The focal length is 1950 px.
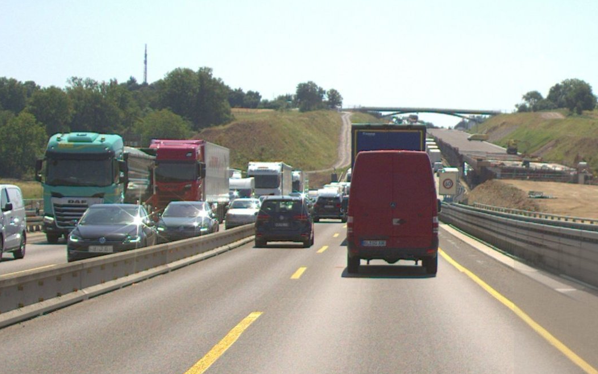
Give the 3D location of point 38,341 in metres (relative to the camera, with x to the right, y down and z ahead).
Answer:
(-2.81, 1.65, 21.05)

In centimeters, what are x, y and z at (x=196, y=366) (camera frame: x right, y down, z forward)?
(-95, 166, 1811)

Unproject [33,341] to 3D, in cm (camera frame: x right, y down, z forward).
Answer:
(-283, 164, 2090)

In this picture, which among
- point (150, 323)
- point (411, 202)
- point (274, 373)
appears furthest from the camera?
point (411, 202)

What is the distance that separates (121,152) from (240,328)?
4230 centimetres

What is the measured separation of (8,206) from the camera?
4698 cm

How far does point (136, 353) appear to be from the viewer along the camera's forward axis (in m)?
19.5

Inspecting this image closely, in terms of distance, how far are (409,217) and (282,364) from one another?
22268 mm

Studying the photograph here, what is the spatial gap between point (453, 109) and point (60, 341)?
4374cm

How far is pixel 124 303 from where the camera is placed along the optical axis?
28142 millimetres

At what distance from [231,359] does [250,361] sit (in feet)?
0.84

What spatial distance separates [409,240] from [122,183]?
25.9 metres

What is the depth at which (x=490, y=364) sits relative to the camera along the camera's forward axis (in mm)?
18533

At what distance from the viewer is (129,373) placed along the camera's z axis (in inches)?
685

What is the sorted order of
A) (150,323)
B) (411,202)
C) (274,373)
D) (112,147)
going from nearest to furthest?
(274,373)
(150,323)
(411,202)
(112,147)

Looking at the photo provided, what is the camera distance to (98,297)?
2930cm

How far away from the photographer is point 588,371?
1801cm

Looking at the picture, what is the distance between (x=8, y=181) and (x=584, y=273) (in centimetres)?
1604

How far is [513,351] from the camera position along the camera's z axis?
20.1m

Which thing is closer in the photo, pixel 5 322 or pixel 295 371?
pixel 295 371

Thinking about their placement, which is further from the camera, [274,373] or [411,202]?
[411,202]

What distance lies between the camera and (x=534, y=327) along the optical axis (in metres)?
24.2

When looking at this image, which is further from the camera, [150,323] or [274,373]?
[150,323]
